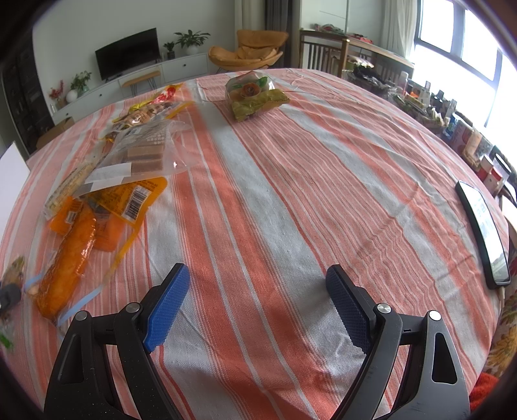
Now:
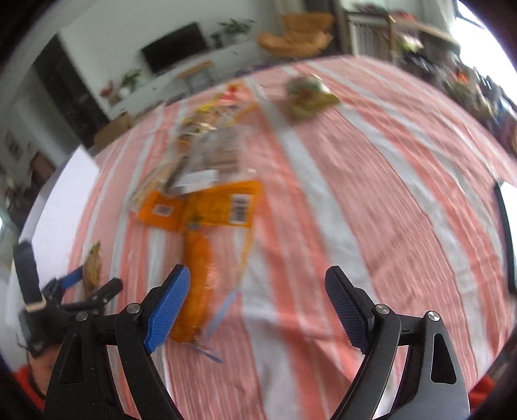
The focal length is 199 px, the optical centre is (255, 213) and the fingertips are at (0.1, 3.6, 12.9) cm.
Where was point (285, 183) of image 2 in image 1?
[216, 185]
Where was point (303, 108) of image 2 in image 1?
[245, 104]
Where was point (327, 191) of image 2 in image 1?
[270, 194]
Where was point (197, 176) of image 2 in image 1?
[108, 171]
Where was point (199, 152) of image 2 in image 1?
[118, 146]
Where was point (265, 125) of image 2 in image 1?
[199, 123]
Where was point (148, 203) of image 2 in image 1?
[62, 209]
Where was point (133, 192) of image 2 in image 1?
[50, 196]
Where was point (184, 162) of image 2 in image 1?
[102, 159]
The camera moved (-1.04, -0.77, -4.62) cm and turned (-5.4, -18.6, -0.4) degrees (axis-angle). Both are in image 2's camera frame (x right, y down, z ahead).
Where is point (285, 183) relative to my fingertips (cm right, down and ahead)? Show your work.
In image 1: (216, 185)
Lens distortion: small
With the camera's turn undone = (216, 185) rotated by (5.4, 18.6, 0.4) degrees = (281, 166)
Shift in y = 166 − 183 = -17 px
Pixels from centre = 166 − 213 = -47 px
Depth = (focal length × move down − pixels from centre × move ahead) ÷ shift = (199 × (-0.77) − (-47) × (-4.62)) ÷ (-17) = (-153.23 − 217.14) ÷ (-17) = -370.37 ÷ (-17) = 21.8 cm
Right of the camera = (x − centre x) × depth ÷ focal length = (285 − 255) × 21.8 ÷ 199 = 3.3 cm
Down from the camera = (y − centre y) × depth ÷ focal length = (183 − 213) × 21.8 ÷ 199 = -3.3 cm
From the fingertips = (right, down, depth) − fingertips = (3.3, -3.3, 21.8) − (0.1, 3.6, 12.9) = (3.2, -6.9, 8.9) cm
Between the fingers? no
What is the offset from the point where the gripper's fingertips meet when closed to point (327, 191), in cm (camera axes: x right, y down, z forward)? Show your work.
In image 1: (270, 194)
Lens distortion: small
With the camera's turn undone = (270, 194) rotated by (5.4, 18.6, 0.4) degrees = (340, 173)
Shift in y = 173 − 191 = -18 px
Pixels from centre = 173 − 213 = -40 px
Depth = (focal length × move down − pixels from centre × move ahead) ÷ shift = (199 × (-0.77) − (-40) × (-4.62)) ÷ (-18) = (-153.23 − 184.8) ÷ (-18) = -338.03 ÷ (-18) = 18.8 cm
Right of the camera ≈ 7.1 cm
Down from the camera ≈ -2.2 cm
From the fingertips = (right, down, depth) − fingertips = (7.1, -2.2, 18.8) − (0.1, 3.6, 12.9) = (7.0, -5.8, 5.9) cm
Between the fingers? no
